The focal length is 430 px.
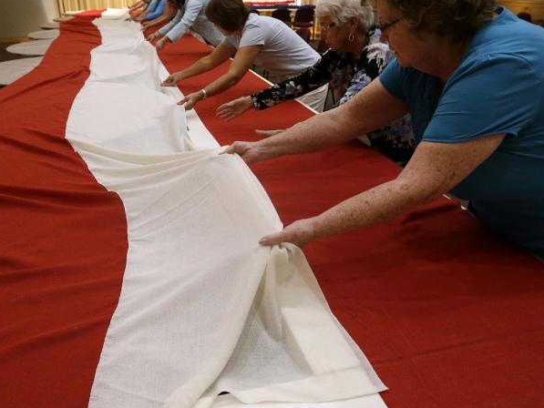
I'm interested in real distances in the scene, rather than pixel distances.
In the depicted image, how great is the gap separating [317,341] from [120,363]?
332 mm

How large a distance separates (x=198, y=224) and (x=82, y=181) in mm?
509

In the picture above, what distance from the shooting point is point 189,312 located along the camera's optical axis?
0.81 metres

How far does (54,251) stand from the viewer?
999 mm

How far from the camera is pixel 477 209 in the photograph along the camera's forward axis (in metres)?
1.13

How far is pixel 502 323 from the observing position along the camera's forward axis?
0.80m

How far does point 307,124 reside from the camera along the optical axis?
1339 mm

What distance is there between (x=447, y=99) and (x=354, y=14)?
99 cm

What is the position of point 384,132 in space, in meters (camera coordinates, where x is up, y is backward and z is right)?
(0.26, -1.61, 0.41)

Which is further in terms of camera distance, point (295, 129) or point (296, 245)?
point (295, 129)

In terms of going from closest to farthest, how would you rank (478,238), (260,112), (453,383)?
(453,383) < (478,238) < (260,112)

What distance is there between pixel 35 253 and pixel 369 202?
0.76m

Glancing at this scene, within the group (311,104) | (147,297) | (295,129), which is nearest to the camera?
(147,297)

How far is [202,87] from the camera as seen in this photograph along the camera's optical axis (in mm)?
2526

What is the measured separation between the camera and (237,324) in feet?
2.41

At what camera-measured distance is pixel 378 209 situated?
81 centimetres

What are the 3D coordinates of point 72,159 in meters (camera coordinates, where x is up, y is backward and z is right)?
(0.15, -1.45, -0.68)

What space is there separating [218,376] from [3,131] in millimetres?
1466

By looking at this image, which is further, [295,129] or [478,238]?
[295,129]

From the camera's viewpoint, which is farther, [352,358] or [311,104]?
[311,104]

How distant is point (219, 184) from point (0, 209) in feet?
2.05

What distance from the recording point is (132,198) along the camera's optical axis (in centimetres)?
123

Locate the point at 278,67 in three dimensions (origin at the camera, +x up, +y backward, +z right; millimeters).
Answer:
(814, -2583, 34)
